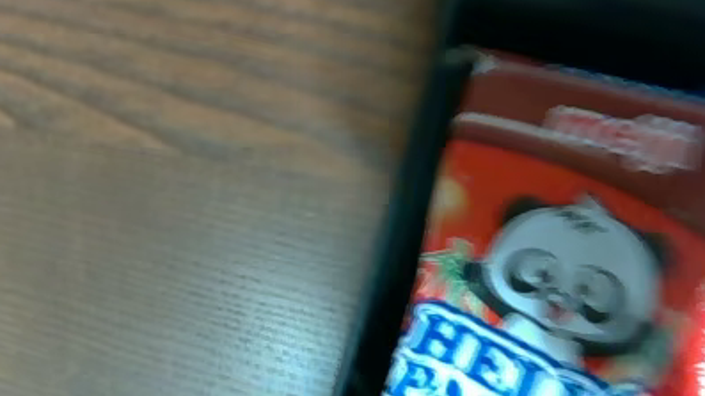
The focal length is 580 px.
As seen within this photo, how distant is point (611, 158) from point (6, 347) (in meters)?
0.246

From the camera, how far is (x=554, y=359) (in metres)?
0.125

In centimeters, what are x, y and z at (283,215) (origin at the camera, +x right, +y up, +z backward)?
(-2.7, -0.7, -21.8)

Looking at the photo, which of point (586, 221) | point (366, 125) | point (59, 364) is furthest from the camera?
point (59, 364)

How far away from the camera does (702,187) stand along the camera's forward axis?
4.83 inches

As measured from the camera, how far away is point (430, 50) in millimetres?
209

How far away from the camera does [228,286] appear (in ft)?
0.729

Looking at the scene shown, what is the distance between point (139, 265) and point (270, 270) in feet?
0.183

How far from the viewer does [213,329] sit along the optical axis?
0.224 meters

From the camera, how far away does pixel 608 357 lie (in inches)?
4.85

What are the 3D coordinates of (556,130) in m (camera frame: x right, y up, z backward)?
(0.042, 0.014, -0.128)

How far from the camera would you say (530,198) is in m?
0.127

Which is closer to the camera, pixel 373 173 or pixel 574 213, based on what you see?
pixel 574 213

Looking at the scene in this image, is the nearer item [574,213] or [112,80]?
[574,213]

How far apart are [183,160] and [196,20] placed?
0.174 ft

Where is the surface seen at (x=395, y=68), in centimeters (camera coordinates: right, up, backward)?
(1.4, 4.5, -21.1)

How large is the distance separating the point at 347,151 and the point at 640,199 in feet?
0.360

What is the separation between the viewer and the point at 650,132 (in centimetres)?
12.6

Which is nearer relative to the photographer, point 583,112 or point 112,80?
point 583,112

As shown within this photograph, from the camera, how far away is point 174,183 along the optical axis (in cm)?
22.2

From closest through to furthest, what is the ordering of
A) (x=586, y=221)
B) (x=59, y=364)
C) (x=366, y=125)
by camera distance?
(x=586, y=221) < (x=366, y=125) < (x=59, y=364)

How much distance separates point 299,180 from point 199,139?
0.042 metres
